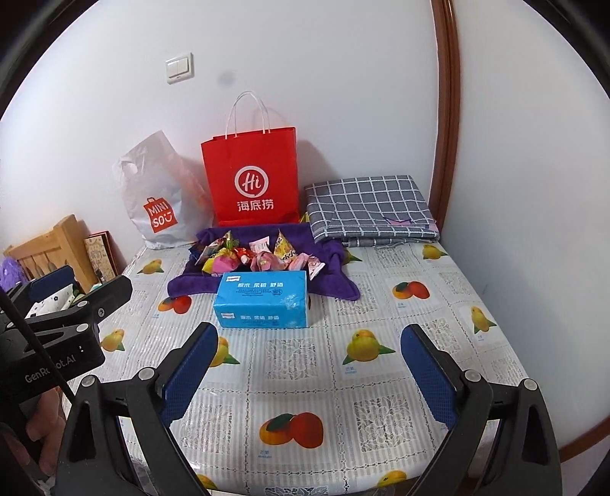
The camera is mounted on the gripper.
quick q: pixel [172, 154] farther from cam than pixel [468, 304]? True or false?
Answer:
true
Report the depth value at pixel [190, 205]. I need it in millimetres.
Answer:
roughly 553 mm
So how far away from us is pixel [395, 105] in this picture? I need it in millimetres.
Answer:
roughly 558 mm
Pixel [278, 167] or pixel [453, 205]: which one is farther away from the camera?
Answer:
pixel [453, 205]
what depth is pixel [344, 75] at
I need it in millimetres.
Answer:
roughly 506 mm
Please compute the straight-line distance between pixel [468, 304] and pixel [172, 154]. I need it in millimetres.
Answer:
roughly 772 mm
